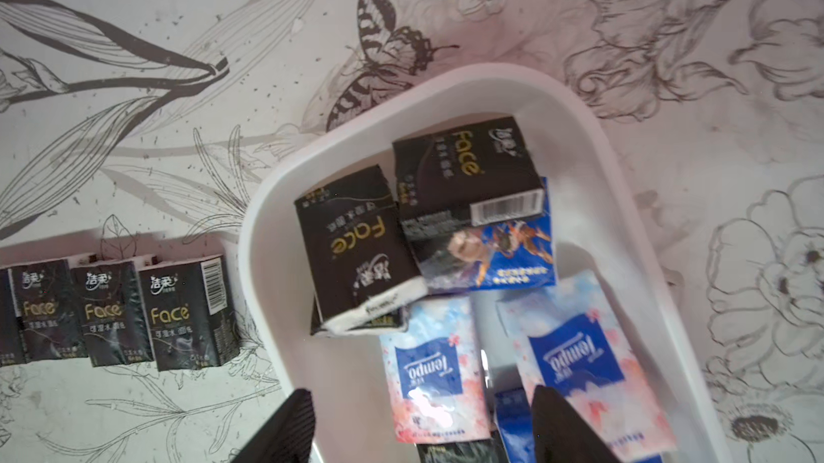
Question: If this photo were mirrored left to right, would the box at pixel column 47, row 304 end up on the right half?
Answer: yes

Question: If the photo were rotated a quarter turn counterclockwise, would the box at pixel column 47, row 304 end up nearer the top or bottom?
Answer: bottom

